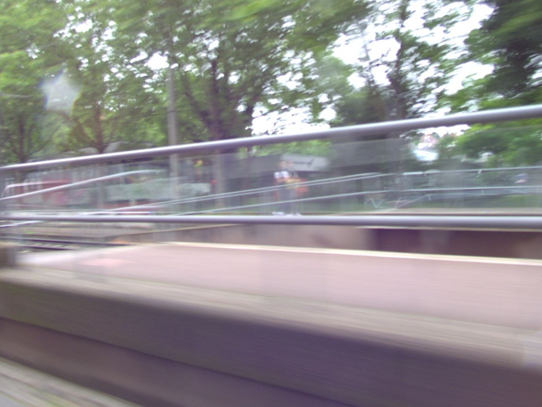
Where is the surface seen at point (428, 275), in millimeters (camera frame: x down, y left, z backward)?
(524, -1173, -3740)

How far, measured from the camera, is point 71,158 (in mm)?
35124

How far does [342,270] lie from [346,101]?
889 inches

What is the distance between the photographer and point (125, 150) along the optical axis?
121ft

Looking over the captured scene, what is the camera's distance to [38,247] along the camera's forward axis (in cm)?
1765

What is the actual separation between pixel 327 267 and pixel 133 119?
35.0m

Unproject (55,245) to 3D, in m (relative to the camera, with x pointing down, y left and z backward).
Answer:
(1.53, 8.16, -18.05)

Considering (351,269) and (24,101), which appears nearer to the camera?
(351,269)

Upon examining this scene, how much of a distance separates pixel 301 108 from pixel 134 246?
24.9m

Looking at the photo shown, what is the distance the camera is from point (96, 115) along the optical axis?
94.8 feet

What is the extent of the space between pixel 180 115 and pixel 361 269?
84.7 feet

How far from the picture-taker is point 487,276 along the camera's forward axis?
147 inches

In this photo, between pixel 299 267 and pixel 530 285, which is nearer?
pixel 530 285

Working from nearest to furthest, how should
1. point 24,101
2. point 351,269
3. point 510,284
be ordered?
point 510,284 → point 351,269 → point 24,101

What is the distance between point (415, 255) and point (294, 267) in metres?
7.68

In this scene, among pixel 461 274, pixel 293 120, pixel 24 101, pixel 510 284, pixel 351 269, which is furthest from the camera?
pixel 293 120

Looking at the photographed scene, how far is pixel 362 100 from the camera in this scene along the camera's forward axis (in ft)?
84.1

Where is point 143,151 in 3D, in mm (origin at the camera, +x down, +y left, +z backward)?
(-3855, 9840, -37018)

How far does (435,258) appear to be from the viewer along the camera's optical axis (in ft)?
36.7

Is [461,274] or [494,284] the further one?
[461,274]

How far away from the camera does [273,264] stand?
4629mm

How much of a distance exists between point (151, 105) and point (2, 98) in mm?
13965

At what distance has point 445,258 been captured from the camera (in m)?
11.1
